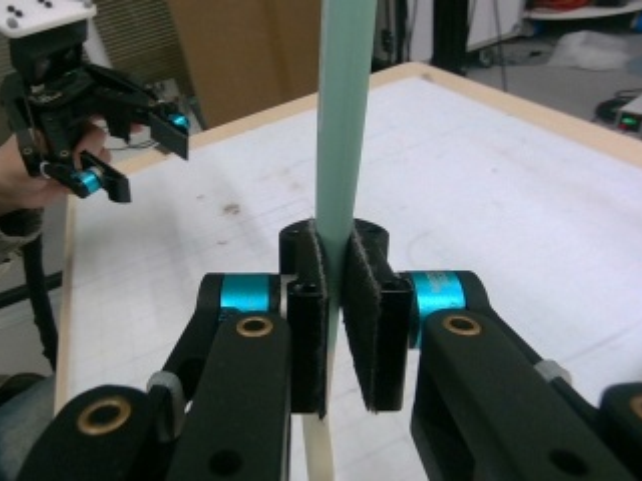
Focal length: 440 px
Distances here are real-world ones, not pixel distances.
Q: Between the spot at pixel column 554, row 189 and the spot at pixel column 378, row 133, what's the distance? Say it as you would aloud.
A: twenty-one centimetres
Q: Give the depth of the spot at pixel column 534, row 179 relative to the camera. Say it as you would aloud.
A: forty-one centimetres
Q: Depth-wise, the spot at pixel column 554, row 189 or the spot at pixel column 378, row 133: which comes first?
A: the spot at pixel column 554, row 189
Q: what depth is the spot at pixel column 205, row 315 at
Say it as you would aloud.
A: eight centimetres
